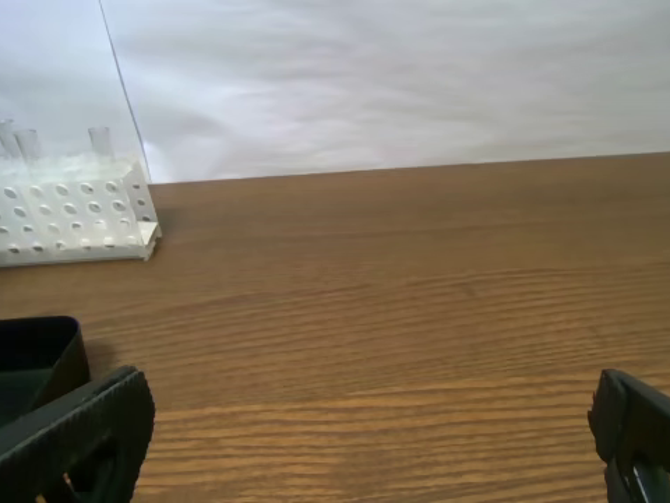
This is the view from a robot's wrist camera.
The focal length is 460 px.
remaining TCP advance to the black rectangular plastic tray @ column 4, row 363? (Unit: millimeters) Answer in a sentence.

To be level with the black rectangular plastic tray @ column 4, row 363, the gripper must still advance 142 mm.

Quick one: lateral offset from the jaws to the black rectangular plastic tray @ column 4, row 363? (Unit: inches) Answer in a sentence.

With respect to the gripper tips, the lateral displacement of the black rectangular plastic tray @ column 4, row 363 is 10.8 in to the left.

